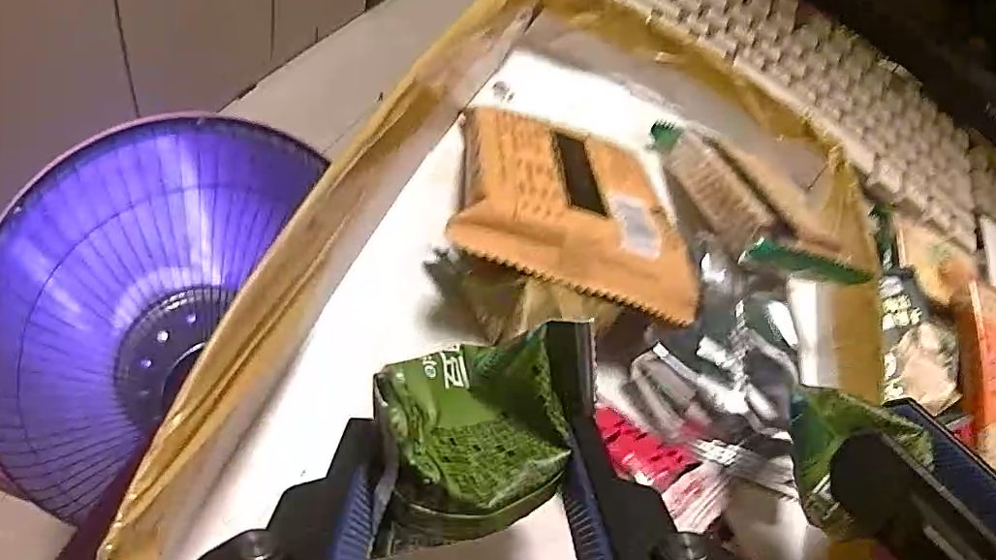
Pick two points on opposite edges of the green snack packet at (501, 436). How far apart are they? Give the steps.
Actual size ≈ 3.3 cm
Opposite edges: (389, 444), (566, 432)
Size in the image = √((566 - 389)² + (444 - 432)²) = 177 px
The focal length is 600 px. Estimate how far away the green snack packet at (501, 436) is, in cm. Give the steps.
Distance from the camera = focal length × actual size / size in the image = 600 × 3.3 / 177 = 11.2 cm
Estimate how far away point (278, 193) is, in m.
0.47
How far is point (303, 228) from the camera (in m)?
0.14
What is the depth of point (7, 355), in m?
0.35
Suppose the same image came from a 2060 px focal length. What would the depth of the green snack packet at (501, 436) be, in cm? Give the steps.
Distance from the camera = focal length × actual size / size in the image = 2060 × 3.3 / 177 = 38.4 cm
